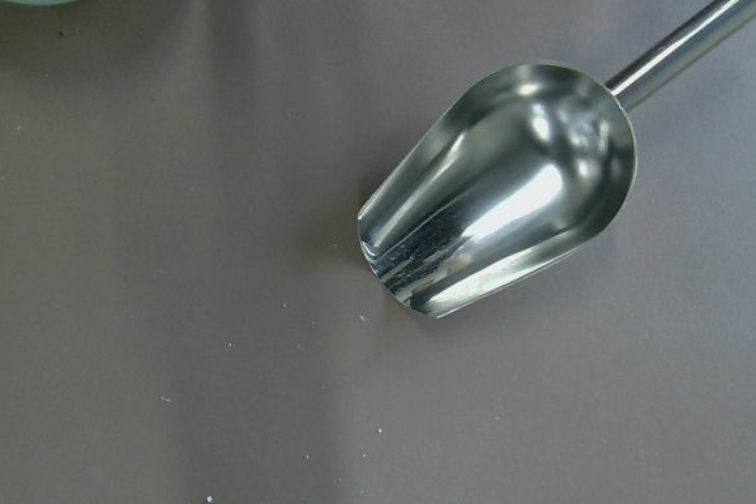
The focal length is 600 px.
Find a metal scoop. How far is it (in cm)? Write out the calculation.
Location: (498, 188)
Edge pixels: (521, 66), (633, 178)
Size in pixels = sqrt((633 - 521)**2 + (178 - 66)**2) = 158 px
True size ~ 7.8 cm
Depth = focal length * true size / size in pixels = 600 * 7.8 / 158 = 29.6 cm
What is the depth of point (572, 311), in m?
0.330
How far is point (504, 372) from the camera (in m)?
0.330
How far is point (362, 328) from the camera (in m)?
0.332
